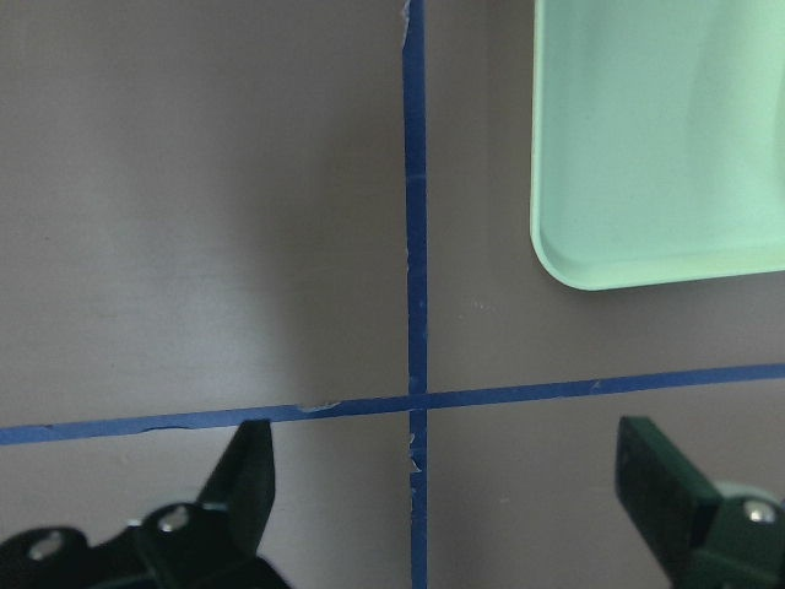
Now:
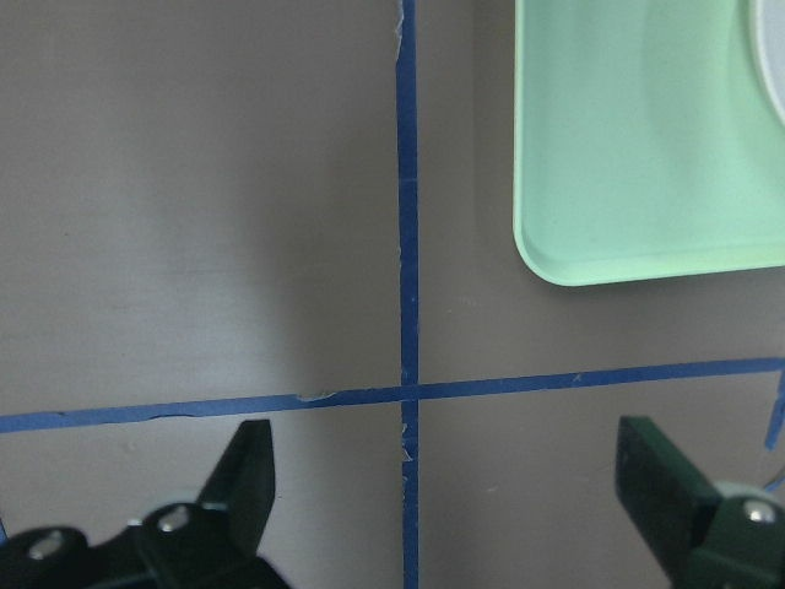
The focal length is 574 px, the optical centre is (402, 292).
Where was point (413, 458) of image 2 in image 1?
[422, 469]
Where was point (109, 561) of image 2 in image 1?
on the gripper
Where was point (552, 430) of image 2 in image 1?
[569, 439]
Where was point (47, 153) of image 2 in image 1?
[22, 152]
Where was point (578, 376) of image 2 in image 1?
[597, 383]
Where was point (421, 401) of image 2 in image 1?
[430, 411]
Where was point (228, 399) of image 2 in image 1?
[225, 410]
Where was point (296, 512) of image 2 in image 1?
[298, 525]
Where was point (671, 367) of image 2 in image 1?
[696, 373]
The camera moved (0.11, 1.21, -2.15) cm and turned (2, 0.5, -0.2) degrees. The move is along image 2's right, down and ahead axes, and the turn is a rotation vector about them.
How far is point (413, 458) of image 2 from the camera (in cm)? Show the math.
Same point in image 1: (422, 469)
Lens distortion: small
Without the rotation = (422, 469) rotated by (-2, -0.5, 0.2) degrees = (417, 491)
Parallax in y = 491 - 458 = 33 px
Pixels from centre = 491 - 292 = 199 px
Depth = (focal length · move down - pixels from centre · move ahead) / parallax = (574 · 1.21 - 199 · (-2.15)) / 33 = (694.54 - (-427.85)) / 33 = 1122.39 / 33 = 34.0 cm
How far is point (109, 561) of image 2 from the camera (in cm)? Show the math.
Same point in image 1: it moves with the camera, so can't triangulate
Depth ≈ 9.7 cm
